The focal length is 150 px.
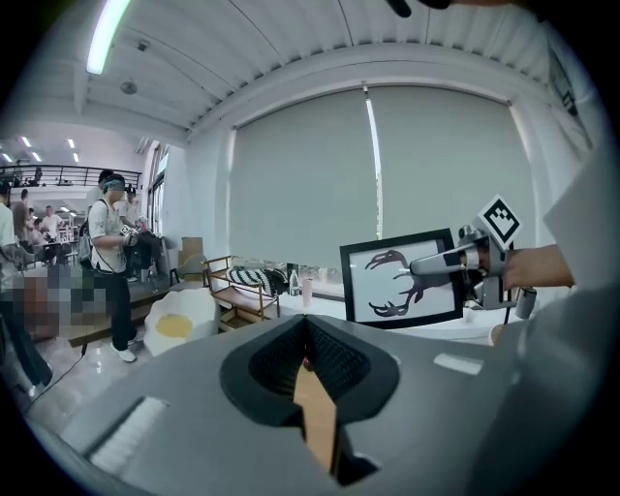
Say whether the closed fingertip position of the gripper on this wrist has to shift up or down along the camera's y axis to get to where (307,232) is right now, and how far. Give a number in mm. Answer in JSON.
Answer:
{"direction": "up", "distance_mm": 177}

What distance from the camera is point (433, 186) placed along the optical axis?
0.929 m

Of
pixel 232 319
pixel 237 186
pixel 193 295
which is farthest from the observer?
pixel 237 186

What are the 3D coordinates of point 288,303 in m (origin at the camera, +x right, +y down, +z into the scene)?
(-0.189, 0.563, 1.357)

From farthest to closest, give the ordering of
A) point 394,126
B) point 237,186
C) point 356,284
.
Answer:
point 237,186
point 394,126
point 356,284

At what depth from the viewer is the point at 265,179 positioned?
5.025 feet

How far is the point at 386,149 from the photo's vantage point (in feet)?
3.414

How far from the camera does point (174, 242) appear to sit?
88.08 inches

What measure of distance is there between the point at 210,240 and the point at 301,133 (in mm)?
1702

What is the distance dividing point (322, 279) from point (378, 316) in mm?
1575

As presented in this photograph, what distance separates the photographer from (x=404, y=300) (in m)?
0.207

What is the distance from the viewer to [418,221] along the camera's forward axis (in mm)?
1006

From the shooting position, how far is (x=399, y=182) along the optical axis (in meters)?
1.036

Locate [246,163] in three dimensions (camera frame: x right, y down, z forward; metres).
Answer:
(-0.775, -1.050, 1.634)

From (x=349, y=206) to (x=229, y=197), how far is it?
5.122ft

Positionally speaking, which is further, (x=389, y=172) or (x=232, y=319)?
(x=232, y=319)

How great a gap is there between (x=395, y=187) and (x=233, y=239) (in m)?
1.897

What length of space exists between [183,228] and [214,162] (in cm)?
126.3

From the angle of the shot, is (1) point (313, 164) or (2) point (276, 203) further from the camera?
(2) point (276, 203)

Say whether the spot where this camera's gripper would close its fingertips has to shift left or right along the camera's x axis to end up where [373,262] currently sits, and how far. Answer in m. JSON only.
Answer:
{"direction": "right", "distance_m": 0.103}

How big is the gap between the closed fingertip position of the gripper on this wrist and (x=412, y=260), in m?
0.191

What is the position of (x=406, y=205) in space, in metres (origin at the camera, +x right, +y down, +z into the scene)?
(0.801, -0.325, 1.035)

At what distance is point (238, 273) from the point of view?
1086 millimetres

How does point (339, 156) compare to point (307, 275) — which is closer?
point (339, 156)

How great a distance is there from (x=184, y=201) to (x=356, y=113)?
2755 millimetres

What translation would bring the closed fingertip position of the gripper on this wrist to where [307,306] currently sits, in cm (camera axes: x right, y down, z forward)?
(-0.9, 51.5, 119.4)

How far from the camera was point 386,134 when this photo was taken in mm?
1017
